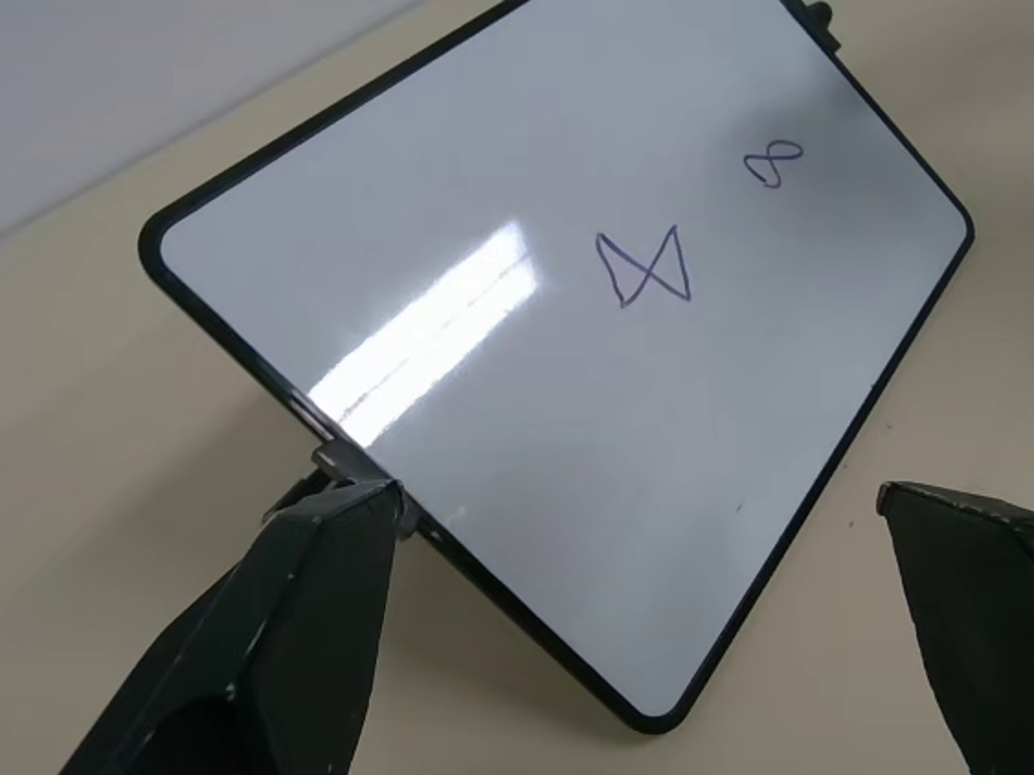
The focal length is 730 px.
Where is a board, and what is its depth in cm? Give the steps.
Location: (605, 267)
Edges: (391, 71), (826, 477)
Span in pixels = sqrt((826 - 391)**2 + (477 - 71)**2) = 595 px
True span ~ 19.3 cm
Depth = focal length * true span / span in pixels = 730 * 19.3 / 595 = 23.7 cm
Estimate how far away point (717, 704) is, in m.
0.23
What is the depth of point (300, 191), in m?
0.19
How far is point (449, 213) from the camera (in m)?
0.21
